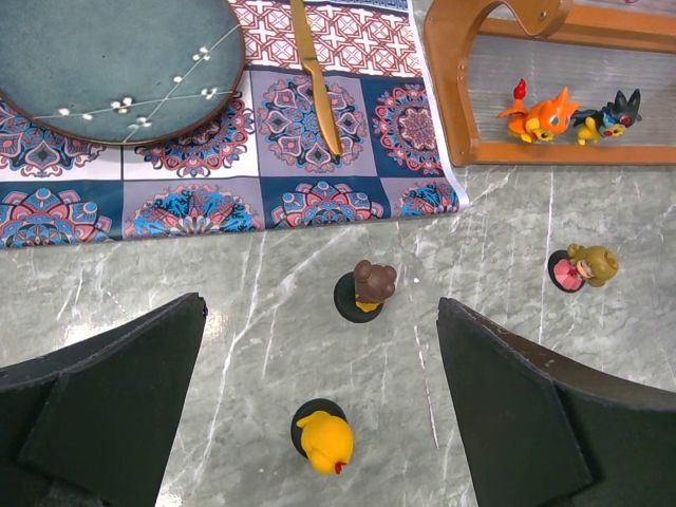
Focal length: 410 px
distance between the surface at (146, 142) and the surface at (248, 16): 18.5 cm
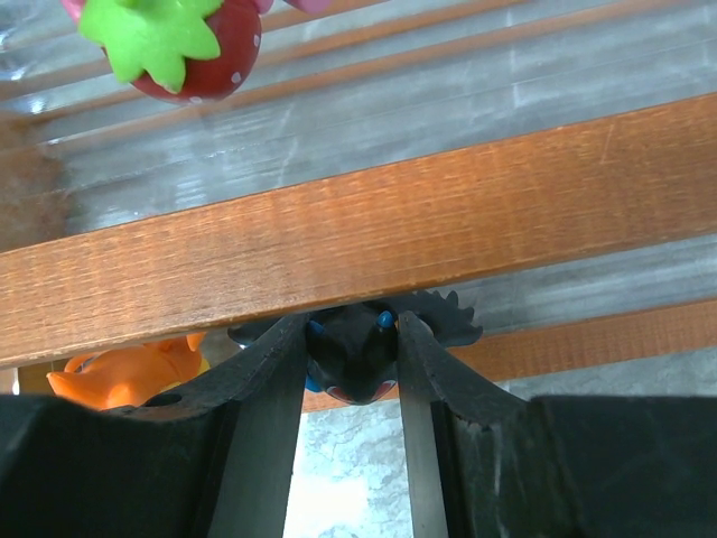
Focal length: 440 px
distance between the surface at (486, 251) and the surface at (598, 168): 2.0 cm
